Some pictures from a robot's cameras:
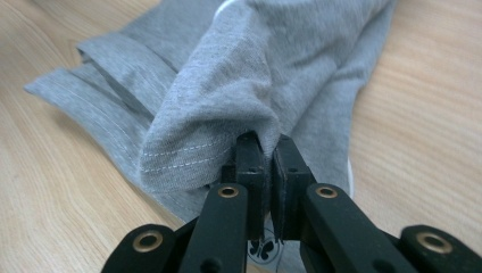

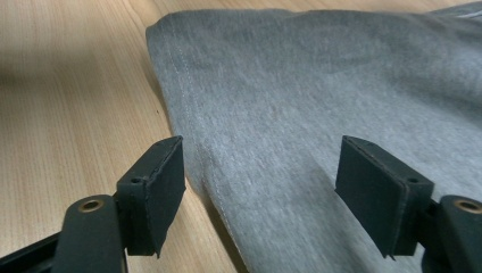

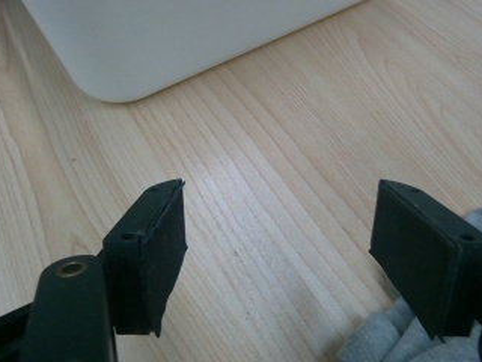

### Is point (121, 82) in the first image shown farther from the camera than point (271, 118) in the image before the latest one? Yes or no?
Yes.

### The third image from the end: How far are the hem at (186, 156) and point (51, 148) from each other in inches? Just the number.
5.4

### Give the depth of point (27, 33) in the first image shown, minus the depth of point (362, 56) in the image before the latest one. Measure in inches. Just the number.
3.4

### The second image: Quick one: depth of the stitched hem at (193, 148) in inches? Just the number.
4.6

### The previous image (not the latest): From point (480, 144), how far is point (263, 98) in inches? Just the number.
5.0

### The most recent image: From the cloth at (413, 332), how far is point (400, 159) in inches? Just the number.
4.1

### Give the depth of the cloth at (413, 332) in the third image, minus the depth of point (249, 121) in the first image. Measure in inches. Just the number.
1.0

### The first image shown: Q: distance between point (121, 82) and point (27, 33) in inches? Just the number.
6.8

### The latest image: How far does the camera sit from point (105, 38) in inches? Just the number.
6.5

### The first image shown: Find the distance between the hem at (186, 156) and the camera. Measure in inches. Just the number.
3.7

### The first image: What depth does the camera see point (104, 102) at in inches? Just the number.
6.7

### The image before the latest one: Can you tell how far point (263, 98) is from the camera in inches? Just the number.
5.8

